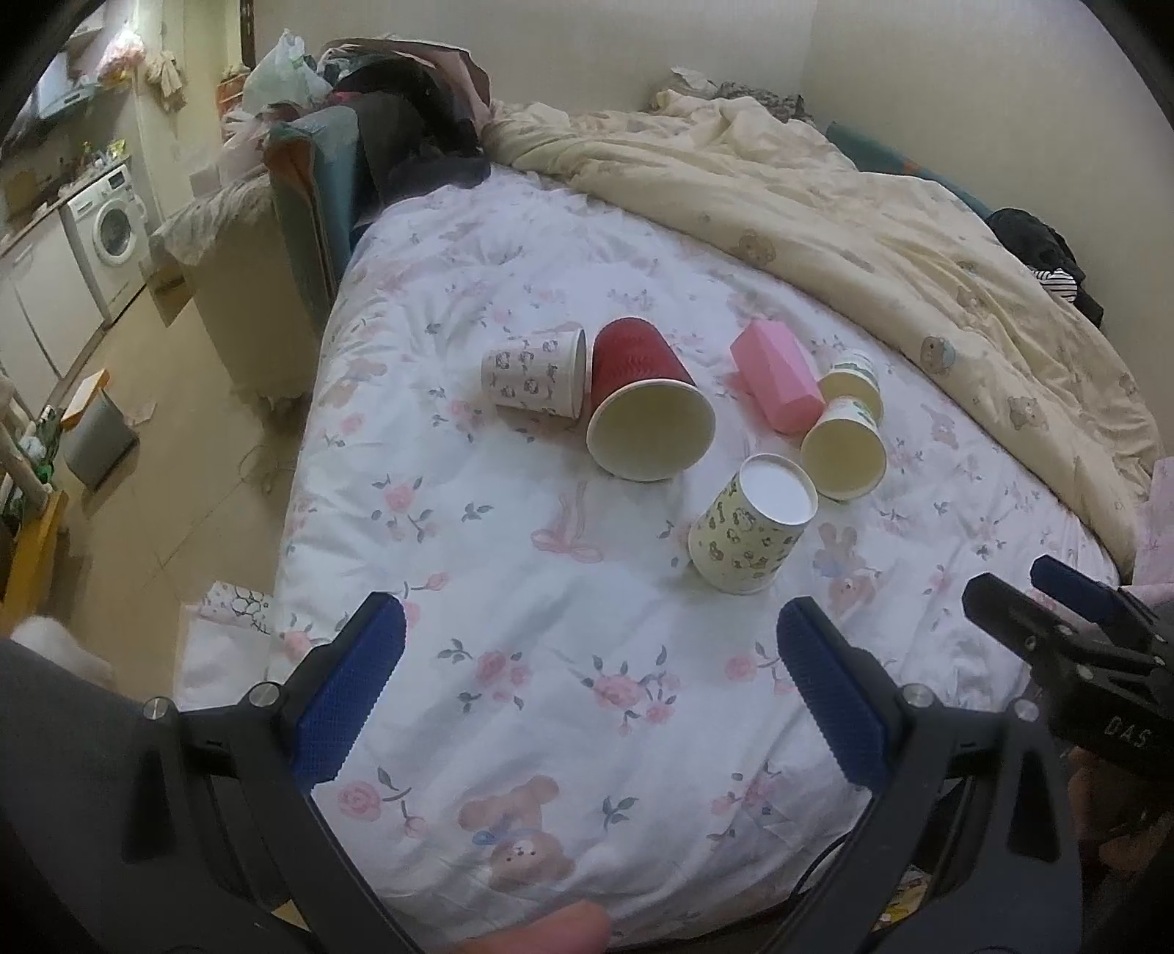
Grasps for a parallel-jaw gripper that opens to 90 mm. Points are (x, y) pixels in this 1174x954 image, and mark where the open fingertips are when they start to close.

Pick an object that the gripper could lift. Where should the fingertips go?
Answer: [[704, 489], [812, 551]]

